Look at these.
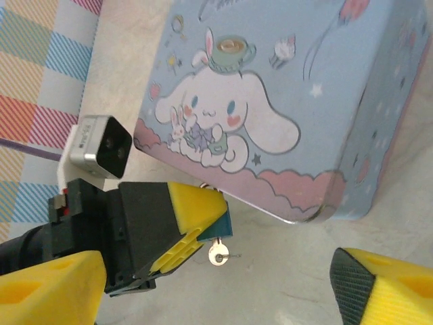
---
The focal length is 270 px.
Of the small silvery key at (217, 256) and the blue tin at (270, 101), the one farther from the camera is the small silvery key.
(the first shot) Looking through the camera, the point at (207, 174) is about 6.1 inches away.
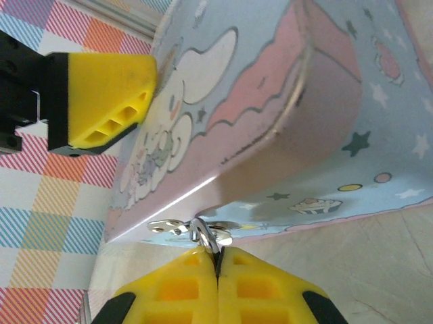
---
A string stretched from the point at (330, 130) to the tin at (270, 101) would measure 0.5 inches.
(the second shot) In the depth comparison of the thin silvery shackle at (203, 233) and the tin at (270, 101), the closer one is the tin.
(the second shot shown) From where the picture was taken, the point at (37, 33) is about 25.5 inches away.
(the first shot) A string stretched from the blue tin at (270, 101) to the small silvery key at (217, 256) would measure 4.1 inches.
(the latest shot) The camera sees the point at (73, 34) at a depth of 27.1 inches.
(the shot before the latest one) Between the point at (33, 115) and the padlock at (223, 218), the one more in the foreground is the padlock at (223, 218).
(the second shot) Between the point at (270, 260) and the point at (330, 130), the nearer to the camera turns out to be the point at (330, 130).
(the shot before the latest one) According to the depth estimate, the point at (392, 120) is 5.6 inches from the camera.
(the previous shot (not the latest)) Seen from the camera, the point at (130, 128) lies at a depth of 15.8 inches.
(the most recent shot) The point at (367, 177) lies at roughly 2.6 inches from the camera.
